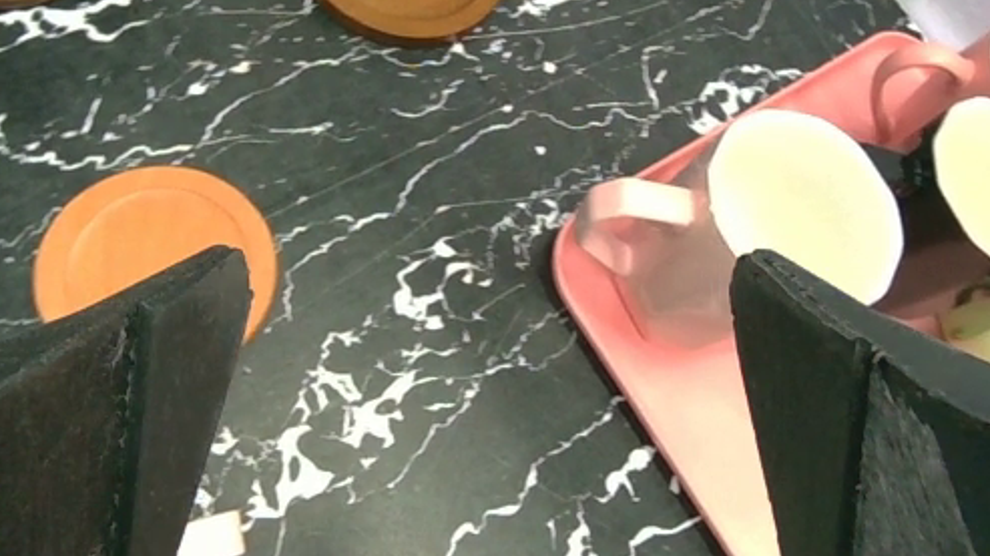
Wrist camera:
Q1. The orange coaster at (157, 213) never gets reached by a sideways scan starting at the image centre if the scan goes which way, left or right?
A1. right

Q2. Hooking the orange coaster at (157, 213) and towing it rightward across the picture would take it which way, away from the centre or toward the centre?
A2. toward the centre

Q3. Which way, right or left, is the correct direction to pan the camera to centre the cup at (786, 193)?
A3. right

